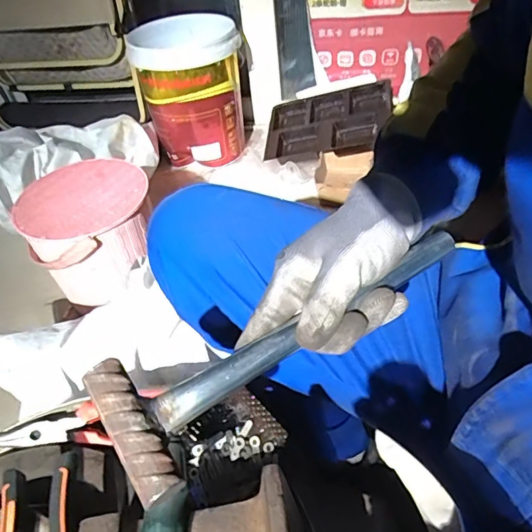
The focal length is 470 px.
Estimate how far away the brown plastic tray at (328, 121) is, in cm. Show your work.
Opposite edges: (266, 138), (392, 110)
Physical size across the line of sight ≈ 35.0 cm
Size in the image = √((392 − 266)² + (138 − 110)²) = 129 px
Distance = focal length × physical size / size in the image = 470 × 35.0 / 129 = 127.5 cm
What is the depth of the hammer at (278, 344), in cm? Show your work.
Opposite edges: (150, 422), (454, 245)
Physical size across the line of sight ≈ 22.4 cm
Size in the image = √((454 − 150)² + (422 − 245)²) = 352 px
Distance = focal length × physical size / size in the image = 470 × 22.4 / 352 = 29.9 cm
